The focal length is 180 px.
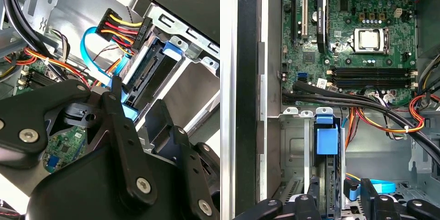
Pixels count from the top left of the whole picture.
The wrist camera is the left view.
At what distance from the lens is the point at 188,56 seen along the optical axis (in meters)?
0.158

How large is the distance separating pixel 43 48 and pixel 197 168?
8.72 inches

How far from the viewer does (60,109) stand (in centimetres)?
9.5

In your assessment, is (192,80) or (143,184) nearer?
(143,184)

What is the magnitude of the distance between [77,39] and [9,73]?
135 mm

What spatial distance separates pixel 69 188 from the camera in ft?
0.199

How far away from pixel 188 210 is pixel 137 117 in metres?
0.140

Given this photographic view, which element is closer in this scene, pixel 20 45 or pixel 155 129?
pixel 155 129

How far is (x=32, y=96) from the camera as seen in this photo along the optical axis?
8.5 centimetres

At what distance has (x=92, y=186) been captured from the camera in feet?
0.210

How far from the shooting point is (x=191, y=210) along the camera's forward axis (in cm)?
6.3

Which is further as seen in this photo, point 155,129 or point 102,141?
point 155,129

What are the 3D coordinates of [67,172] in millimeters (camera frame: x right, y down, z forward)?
(-15, 22, 66)

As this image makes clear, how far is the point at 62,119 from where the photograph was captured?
4.27 inches

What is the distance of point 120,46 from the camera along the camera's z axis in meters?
0.207

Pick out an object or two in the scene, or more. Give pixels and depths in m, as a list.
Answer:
- blue carrier (173, 48): 0.153 m

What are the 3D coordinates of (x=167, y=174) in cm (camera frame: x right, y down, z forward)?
(2.7, 3.0, 8.2)
